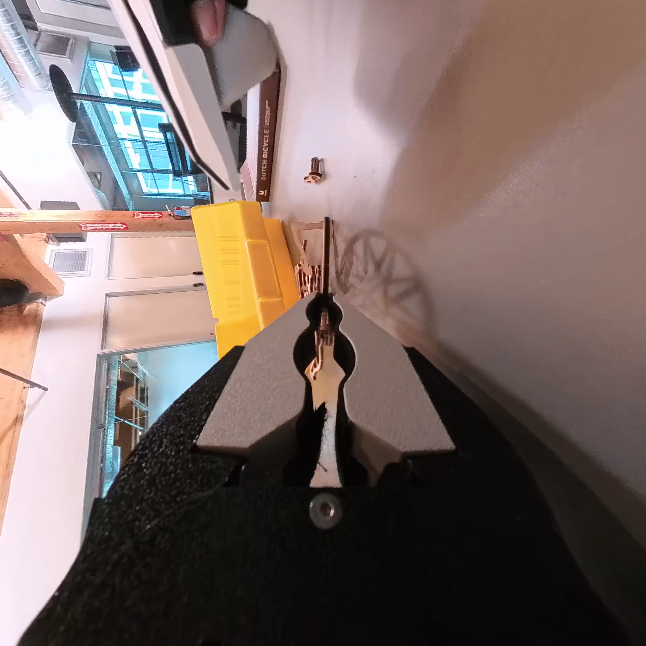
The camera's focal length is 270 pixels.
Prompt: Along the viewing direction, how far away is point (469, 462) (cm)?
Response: 6.2 centimetres

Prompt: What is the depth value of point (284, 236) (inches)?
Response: 13.2 inches

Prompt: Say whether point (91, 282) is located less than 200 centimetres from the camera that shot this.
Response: no

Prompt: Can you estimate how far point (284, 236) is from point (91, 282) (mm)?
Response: 5052 millimetres

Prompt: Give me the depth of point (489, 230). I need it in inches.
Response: 3.3 inches

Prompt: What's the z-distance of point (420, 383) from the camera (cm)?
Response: 8.2 centimetres

